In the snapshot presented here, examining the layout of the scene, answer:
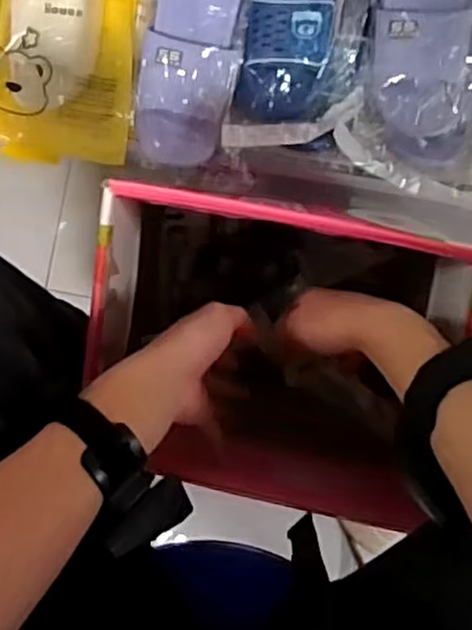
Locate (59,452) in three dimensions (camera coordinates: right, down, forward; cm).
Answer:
(-10.5, 8.0, 40.2)

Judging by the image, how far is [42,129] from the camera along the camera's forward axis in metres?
0.79

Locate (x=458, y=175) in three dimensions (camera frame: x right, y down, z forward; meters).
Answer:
(0.265, -0.169, 0.832)

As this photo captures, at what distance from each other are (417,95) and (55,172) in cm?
53.0

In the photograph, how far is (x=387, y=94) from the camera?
2.576ft

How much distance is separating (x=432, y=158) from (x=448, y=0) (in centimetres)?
17.8

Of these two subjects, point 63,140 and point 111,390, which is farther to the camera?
point 63,140

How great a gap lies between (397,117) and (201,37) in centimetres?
24.7

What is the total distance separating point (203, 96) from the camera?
76.3 centimetres

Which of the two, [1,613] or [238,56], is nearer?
[1,613]

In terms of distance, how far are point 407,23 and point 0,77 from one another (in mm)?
474

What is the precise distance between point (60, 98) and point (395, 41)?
1.290 feet

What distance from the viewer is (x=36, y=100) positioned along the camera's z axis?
0.77m

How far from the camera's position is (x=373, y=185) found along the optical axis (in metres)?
0.88

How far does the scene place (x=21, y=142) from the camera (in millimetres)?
803

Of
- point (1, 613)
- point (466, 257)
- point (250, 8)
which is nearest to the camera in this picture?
point (1, 613)

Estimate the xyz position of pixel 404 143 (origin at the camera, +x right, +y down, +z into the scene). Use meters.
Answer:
(0.200, -0.206, 0.818)

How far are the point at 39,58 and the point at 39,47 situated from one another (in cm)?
1.3

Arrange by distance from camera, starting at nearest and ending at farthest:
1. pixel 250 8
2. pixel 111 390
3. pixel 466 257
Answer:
pixel 111 390, pixel 466 257, pixel 250 8

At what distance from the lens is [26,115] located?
78.0 cm

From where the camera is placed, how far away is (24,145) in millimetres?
805

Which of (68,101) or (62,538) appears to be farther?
(68,101)

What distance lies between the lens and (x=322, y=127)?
2.627 feet
